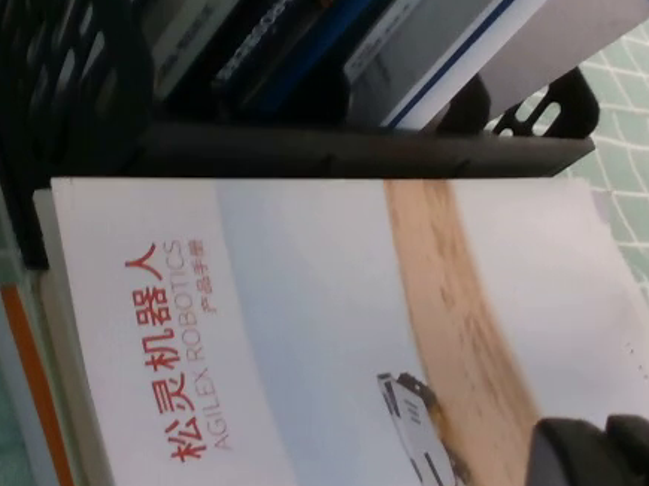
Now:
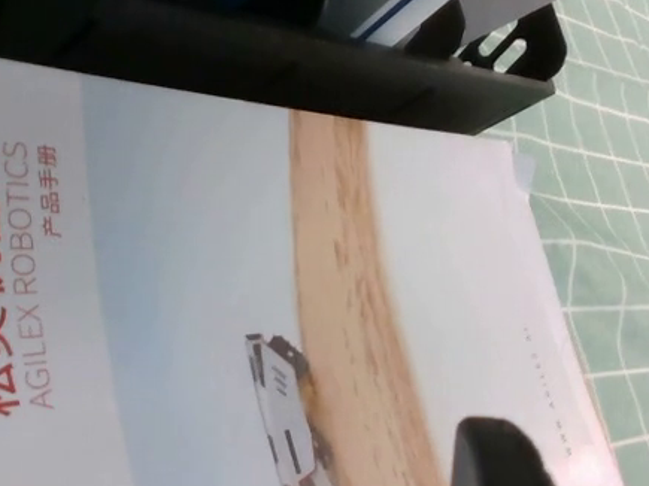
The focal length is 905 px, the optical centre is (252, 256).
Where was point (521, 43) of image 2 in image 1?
[555, 106]
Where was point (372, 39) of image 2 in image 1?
[400, 126]
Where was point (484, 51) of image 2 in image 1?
[521, 117]
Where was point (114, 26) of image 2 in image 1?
[158, 150]
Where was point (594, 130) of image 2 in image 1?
out of view
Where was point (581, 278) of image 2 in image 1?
out of view
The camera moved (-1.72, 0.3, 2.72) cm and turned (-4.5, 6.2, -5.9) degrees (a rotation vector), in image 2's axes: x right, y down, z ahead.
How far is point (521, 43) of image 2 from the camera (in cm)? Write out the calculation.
Same point in image 1: (555, 106)
Lens distortion: small
Corrected for the turn = (555, 106) rotated by (4.5, -6.2, 5.9) degrees = (470, 64)
Parallax in x = 470 − 521 = -51 px
Pixels from centre = 470 − 252 = 218 px
Depth = (focal length × move right − pixels from centre × move ahead) ÷ parallax = (905 × (-1.72) − 218 × 2.72) ÷ (-51) = (-1556.6 − 592.96) ÷ (-51) = -2149.56 ÷ (-51) = 42.1 cm
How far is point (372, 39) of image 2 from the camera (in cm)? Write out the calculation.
Same point in image 1: (400, 126)
Lens distortion: small
Corrected for the turn = (400, 126) rotated by (4.5, -6.2, 5.9) degrees = (318, 66)
Parallax in x = 318 − 372 = -54 px
Pixels from centre = 318 − 252 = 66 px
Depth = (focal length × move right − pixels from centre × move ahead) ÷ parallax = (905 × (-1.72) − 66 × 2.72) ÷ (-54) = (-1556.6 − 179.52) ÷ (-54) = -1736.12 ÷ (-54) = 32.2 cm
